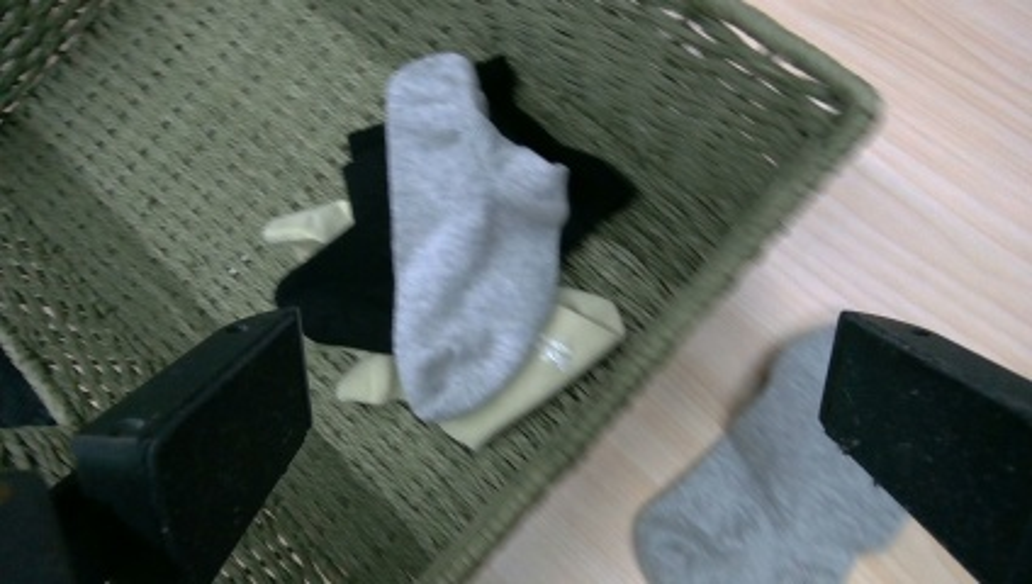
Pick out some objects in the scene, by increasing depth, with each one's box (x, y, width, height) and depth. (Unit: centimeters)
1. beige sock: [263, 200, 90, 60]; 21.4 cm
2. gray sock: [387, 54, 180, 367]; 21.5 cm
3. black sock: [275, 58, 360, 295]; 21.8 cm
4. gray sock: [635, 328, 270, 256]; 22.9 cm
5. beige sock: [336, 290, 290, 160]; 23.0 cm
6. green woven basket: [0, 0, 876, 584]; 30.5 cm

